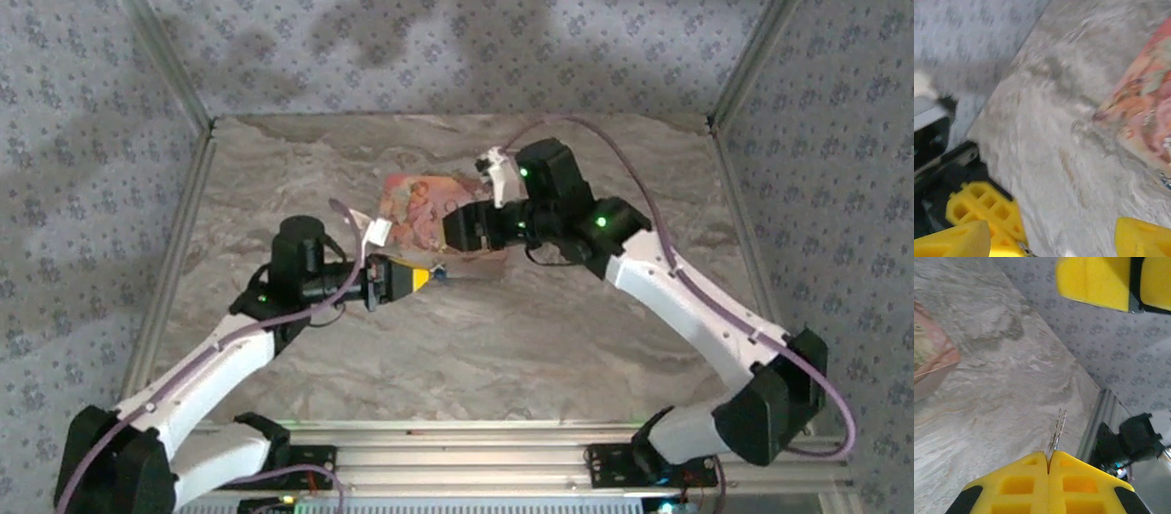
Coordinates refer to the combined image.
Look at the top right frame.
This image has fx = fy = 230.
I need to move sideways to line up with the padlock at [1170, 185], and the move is 6 inches to the right.
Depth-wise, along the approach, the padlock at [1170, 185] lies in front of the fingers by 6 inches.
